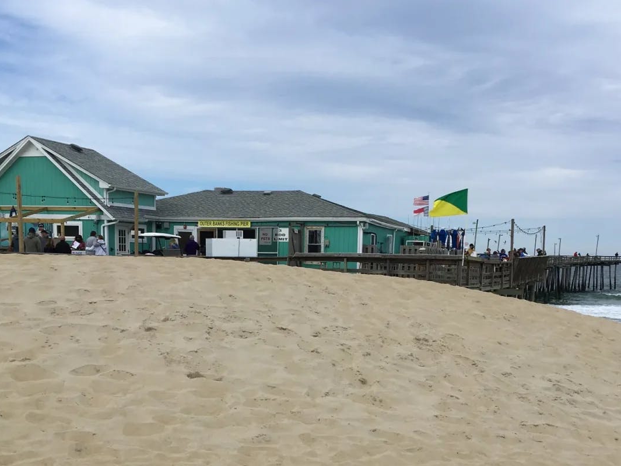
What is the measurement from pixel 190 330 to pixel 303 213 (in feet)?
65.1

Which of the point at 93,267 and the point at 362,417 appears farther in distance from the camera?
the point at 93,267

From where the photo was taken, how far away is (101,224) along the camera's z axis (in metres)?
24.7

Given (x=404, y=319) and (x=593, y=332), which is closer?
(x=404, y=319)

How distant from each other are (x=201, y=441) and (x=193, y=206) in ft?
85.0

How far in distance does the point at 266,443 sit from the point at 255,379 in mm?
1279

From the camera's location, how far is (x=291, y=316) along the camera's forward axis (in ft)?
27.0

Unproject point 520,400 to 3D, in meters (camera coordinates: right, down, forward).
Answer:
(2.58, 2.05, 6.78)

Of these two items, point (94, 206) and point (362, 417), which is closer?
point (362, 417)

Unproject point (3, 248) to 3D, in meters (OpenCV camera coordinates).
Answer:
(-9.86, 0.49, 17.44)

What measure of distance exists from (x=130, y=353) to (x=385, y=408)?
286 centimetres

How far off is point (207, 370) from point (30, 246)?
438 inches

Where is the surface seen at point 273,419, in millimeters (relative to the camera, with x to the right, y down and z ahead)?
(-356, 1775, 5209)

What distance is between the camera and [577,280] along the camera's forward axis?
61851 mm

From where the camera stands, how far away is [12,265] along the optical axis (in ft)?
31.7

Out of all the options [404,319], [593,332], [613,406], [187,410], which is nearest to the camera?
[187,410]

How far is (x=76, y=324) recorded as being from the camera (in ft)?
21.7

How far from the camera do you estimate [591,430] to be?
6.23 m

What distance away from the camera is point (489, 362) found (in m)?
7.99

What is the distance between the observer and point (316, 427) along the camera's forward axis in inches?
203

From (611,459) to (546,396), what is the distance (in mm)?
1584

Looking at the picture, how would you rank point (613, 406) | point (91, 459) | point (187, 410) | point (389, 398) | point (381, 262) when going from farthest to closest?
point (381, 262) > point (613, 406) > point (389, 398) > point (187, 410) > point (91, 459)

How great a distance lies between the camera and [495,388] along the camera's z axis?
6986 millimetres
